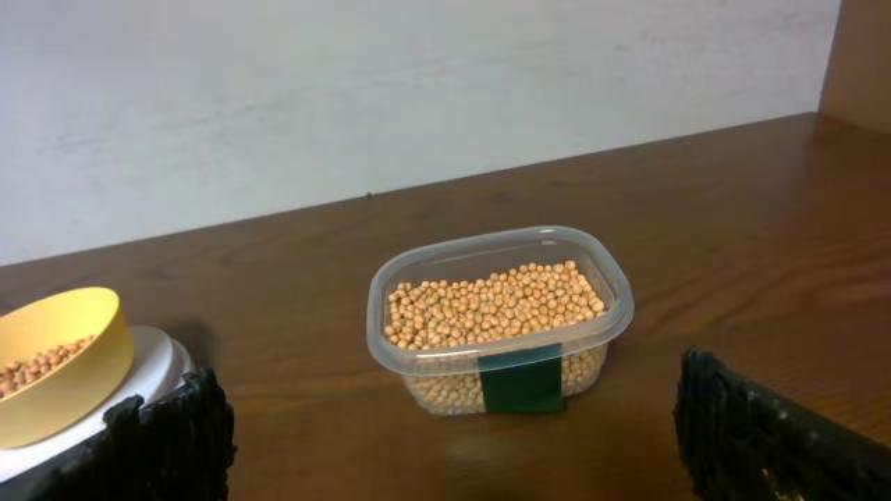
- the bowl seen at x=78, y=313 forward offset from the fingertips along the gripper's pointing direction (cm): 21.6
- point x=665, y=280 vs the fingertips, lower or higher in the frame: higher
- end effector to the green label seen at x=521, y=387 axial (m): 0.136
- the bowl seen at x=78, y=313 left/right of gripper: left
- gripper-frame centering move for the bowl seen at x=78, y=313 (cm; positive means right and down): (-27.8, 11.6)
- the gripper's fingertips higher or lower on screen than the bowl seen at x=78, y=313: lower
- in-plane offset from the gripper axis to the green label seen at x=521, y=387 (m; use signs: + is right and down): (0.046, 0.113)
